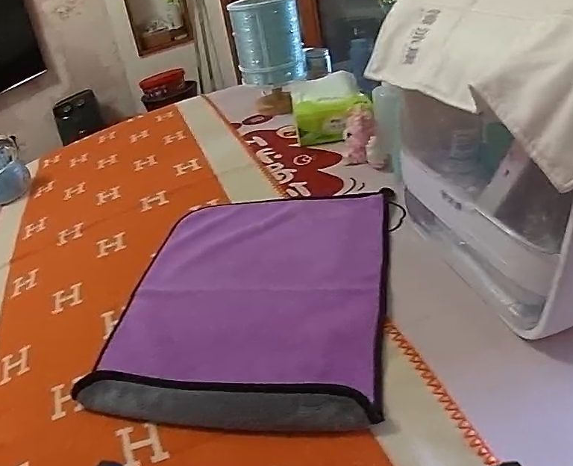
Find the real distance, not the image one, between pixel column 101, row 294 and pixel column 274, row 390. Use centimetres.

30.3 centimetres

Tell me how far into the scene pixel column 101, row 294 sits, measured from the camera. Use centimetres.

54.4 centimetres

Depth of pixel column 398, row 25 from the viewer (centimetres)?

40.7 centimetres

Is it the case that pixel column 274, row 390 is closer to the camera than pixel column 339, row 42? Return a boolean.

true

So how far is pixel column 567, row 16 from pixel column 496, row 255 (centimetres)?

20.7 centimetres

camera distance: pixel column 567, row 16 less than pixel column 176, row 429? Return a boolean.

true

